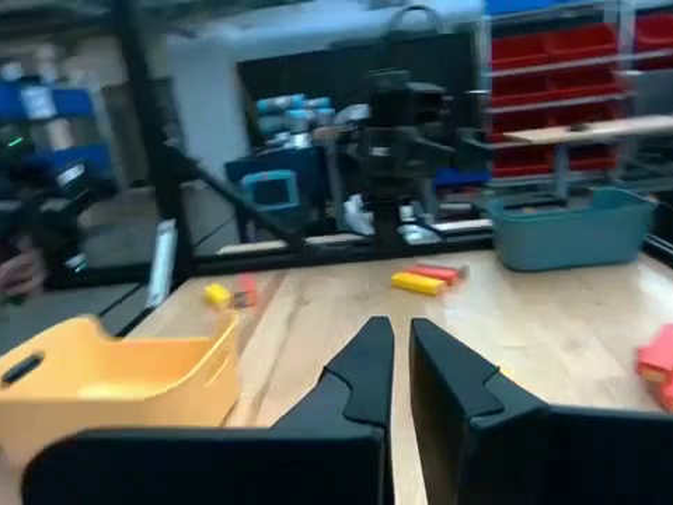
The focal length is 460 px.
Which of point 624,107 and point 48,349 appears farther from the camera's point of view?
point 624,107

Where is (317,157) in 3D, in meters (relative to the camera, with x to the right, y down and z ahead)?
(-0.117, -0.593, 2.851)

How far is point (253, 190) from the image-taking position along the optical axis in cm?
280.3

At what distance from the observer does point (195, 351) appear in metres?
0.452

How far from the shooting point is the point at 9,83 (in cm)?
326.2

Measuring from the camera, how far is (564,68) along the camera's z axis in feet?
12.122

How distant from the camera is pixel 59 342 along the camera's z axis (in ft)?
1.497

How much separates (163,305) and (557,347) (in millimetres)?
552

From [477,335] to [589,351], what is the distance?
108 mm

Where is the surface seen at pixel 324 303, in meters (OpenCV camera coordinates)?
(-0.016, 0.070, 0.621)

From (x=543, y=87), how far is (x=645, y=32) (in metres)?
0.866

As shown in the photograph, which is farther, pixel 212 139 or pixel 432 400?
pixel 212 139

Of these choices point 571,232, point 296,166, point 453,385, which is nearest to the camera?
point 453,385

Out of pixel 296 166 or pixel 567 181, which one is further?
pixel 567 181

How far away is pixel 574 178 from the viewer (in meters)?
3.579

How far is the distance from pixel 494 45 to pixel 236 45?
235.5cm

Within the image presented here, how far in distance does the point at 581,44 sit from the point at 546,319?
13.236 feet

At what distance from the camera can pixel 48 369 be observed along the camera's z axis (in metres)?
0.441

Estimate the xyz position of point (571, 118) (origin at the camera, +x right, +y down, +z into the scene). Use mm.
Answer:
(2000, -1140, 3788)

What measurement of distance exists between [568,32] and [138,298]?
410.7 centimetres

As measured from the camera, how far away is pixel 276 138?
2.916 meters

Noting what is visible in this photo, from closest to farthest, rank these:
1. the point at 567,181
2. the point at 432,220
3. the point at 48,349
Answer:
1. the point at 48,349
2. the point at 432,220
3. the point at 567,181

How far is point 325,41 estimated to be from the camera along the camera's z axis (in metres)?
4.121
